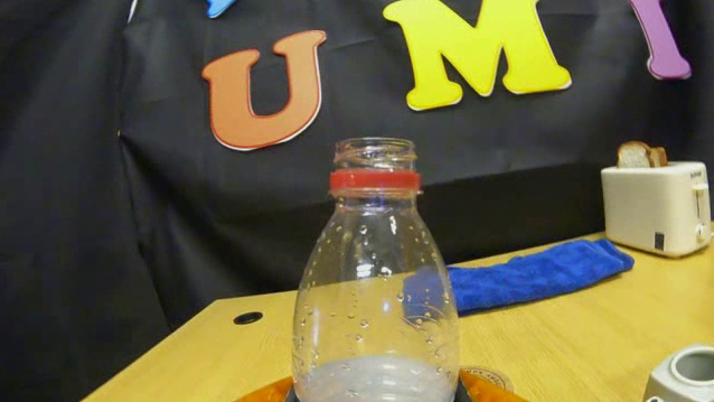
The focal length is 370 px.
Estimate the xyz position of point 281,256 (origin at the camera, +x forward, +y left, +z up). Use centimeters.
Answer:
(67.7, 14.9, -12.3)

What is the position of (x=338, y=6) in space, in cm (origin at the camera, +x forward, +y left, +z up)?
(67.0, 4.8, 48.7)

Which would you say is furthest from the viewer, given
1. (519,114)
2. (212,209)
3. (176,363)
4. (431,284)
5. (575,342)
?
(212,209)

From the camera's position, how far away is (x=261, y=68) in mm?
690

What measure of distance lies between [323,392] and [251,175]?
0.618 metres

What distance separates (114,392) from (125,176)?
59.6 centimetres

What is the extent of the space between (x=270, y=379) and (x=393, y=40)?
2.219 feet

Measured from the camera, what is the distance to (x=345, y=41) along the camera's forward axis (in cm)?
66.4

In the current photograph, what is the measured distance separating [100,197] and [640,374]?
944 millimetres

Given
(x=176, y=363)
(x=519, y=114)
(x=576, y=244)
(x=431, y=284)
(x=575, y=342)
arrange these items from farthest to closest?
(x=519, y=114) → (x=576, y=244) → (x=176, y=363) → (x=575, y=342) → (x=431, y=284)

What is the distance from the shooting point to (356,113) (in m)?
0.647

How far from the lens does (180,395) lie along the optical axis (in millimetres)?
288

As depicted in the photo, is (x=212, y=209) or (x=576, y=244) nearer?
(x=576, y=244)

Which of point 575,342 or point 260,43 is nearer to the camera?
point 575,342

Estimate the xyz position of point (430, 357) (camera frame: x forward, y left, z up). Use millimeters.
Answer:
(96, -22, -53)

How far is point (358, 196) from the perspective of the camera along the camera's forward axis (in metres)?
0.105

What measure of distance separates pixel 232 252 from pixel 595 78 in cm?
85.7

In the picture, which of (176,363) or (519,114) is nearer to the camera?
(176,363)

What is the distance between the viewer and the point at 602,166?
22.89 inches

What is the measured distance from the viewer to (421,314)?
9.7cm

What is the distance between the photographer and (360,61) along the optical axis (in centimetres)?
65.5

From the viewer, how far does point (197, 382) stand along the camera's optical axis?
1.051ft

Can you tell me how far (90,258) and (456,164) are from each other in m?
0.776
